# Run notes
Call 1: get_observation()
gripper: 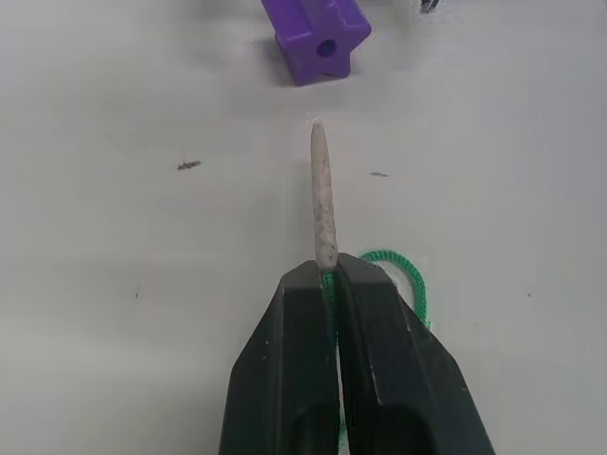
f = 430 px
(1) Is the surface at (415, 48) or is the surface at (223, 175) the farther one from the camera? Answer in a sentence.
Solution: I'd go with the surface at (415, 48).
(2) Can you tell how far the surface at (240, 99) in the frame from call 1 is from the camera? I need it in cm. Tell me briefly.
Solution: Somewhere near 15.6 cm.
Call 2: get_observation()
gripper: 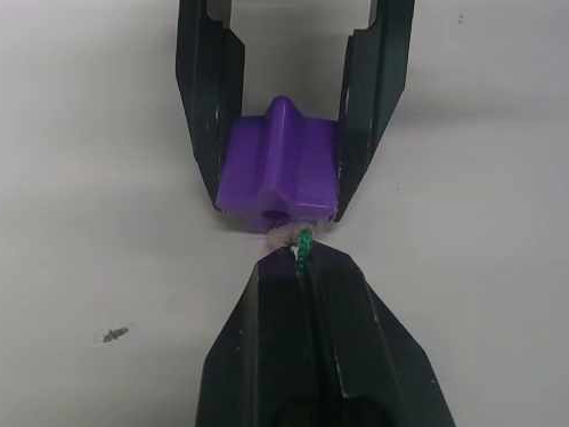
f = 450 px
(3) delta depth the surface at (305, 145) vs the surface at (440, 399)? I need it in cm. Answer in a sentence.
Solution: That's about 7.2 cm.
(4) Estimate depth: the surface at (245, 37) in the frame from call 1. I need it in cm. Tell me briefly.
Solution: Depth: 16.8 cm.
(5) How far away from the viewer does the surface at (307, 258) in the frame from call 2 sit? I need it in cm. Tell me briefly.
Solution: Estimated at 8.4 cm.
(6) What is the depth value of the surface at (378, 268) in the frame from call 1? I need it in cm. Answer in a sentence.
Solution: It's about 8.4 cm away.
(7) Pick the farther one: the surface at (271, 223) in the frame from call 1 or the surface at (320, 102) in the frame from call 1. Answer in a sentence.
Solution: The surface at (320, 102) in the frame from call 1 is deeper.
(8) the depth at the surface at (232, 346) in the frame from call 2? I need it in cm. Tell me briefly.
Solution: 6.6 cm, roughly.
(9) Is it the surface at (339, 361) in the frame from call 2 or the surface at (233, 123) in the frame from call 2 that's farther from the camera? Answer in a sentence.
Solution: I'd go with the surface at (233, 123) in the frame from call 2.
